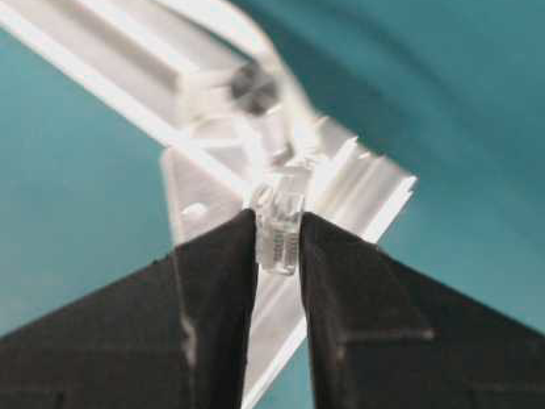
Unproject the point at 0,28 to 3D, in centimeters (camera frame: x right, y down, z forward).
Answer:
(-8.5, -5.5, 27.1)

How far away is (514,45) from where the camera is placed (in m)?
0.25

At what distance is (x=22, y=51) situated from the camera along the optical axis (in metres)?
0.27

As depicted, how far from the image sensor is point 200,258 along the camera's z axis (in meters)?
0.12

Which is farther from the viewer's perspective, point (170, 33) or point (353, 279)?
point (170, 33)

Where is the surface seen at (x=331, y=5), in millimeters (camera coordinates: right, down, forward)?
(18, -61, 261)

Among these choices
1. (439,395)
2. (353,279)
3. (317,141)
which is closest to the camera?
(439,395)

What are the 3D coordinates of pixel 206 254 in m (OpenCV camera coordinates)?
(-0.009, 0.007, 0.119)

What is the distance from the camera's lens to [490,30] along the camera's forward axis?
0.26m

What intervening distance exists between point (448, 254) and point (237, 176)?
0.07 metres

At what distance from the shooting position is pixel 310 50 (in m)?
0.26

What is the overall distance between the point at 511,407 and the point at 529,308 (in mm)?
173

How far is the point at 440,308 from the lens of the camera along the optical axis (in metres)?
0.10

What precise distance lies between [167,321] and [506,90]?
185 mm

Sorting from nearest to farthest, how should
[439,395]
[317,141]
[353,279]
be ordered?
[439,395]
[353,279]
[317,141]

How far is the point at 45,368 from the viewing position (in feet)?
0.27

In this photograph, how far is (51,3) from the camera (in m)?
0.25

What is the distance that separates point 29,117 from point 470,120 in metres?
0.13

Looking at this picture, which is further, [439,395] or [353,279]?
[353,279]

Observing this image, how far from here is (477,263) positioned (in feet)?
0.80

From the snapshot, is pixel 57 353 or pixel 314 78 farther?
pixel 314 78

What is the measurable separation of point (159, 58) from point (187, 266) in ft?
0.46

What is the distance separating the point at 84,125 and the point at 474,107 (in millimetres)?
118
